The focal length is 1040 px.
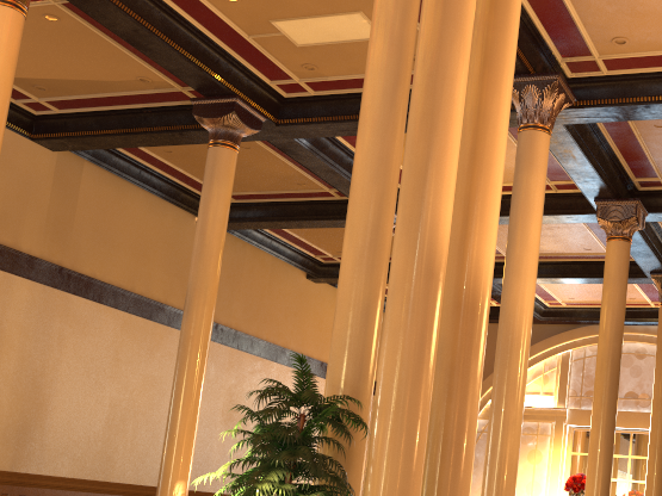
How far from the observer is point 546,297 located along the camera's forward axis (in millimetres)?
22215

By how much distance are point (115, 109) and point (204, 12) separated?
350 centimetres

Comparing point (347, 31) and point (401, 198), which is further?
point (347, 31)

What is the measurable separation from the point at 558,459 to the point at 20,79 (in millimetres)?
14055

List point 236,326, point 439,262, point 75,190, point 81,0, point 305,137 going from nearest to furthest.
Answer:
point 439,262 < point 81,0 < point 305,137 < point 75,190 < point 236,326

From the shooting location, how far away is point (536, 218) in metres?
10.8

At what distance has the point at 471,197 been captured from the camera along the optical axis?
7261 millimetres

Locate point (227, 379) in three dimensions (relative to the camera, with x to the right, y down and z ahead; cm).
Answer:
(-183, 244, 1945)

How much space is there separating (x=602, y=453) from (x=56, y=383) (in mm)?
7988

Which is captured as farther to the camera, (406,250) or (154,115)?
(154,115)

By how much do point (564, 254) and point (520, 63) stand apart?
8.40 meters

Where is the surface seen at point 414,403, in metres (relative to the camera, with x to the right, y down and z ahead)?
(0.52, 0.93, 6.18)

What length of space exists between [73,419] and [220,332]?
12.6 ft

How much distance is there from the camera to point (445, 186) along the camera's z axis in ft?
21.5

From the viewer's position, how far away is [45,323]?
51.4 ft

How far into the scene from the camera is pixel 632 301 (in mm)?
21542

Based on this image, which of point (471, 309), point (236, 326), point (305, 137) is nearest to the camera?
point (471, 309)

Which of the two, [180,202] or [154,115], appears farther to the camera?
[180,202]

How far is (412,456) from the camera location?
6.11m

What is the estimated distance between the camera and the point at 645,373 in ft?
73.0

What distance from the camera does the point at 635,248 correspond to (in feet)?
54.7

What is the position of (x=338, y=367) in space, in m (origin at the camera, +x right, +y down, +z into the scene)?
(0.07, 0.85, 7.38)

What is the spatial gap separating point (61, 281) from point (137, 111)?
2979 millimetres
